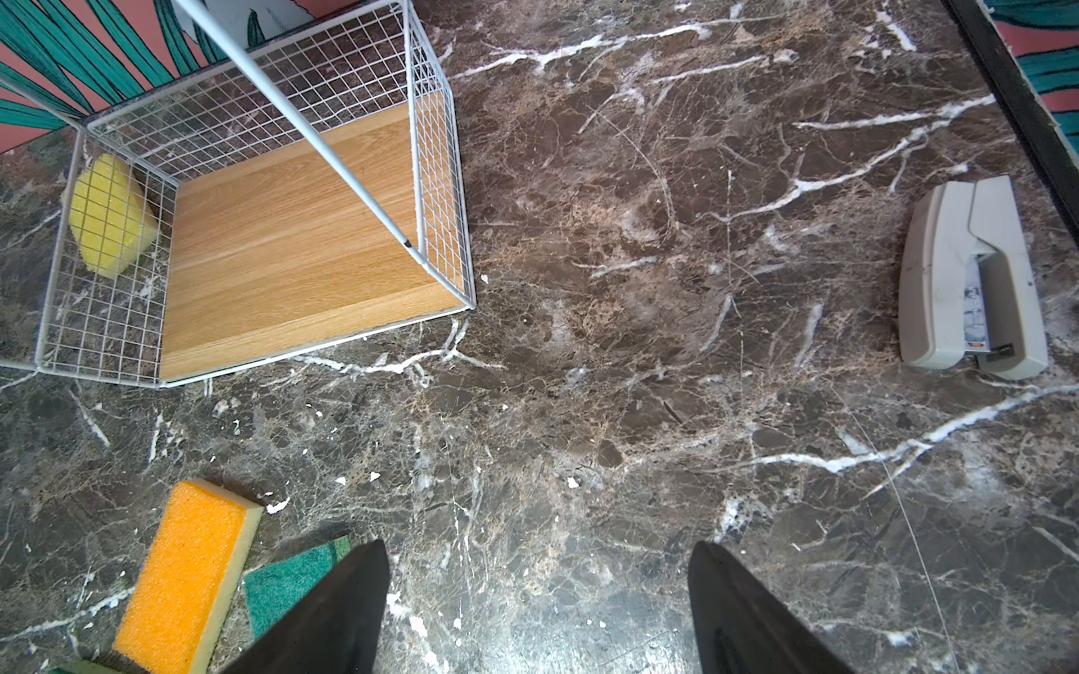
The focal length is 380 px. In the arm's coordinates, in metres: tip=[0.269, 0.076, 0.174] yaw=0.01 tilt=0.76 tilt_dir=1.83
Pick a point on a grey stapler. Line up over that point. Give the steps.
Grey stapler: pixel (971, 279)
Spot straight below the gripper: (593, 499)
Gap right in the image ≈ 0.214 m
Gap up in the image ≈ 0.114 m
Image right, in the arm's axes = (cos(yaw), sin(yaw)) = (cos(0.01), sin(0.01)) = (1.000, 0.010)
Image up, in the arm's axes = (-sin(yaw), cos(yaw)) = (-0.010, 1.000)
Move = gap right × image right + gap up × image up = 0.214 × (1.000, 0.010) + 0.114 × (-0.010, 1.000) = (0.213, 0.116) m
Goal = tip + move = (0.269, 0.076) + (0.213, 0.116) = (0.482, 0.192) m
Distance to move = √(0.213² + 0.116²) = 0.243 m
Lined up to begin with (within 0.02 m)? 0.243 ≥ 0.02, so no
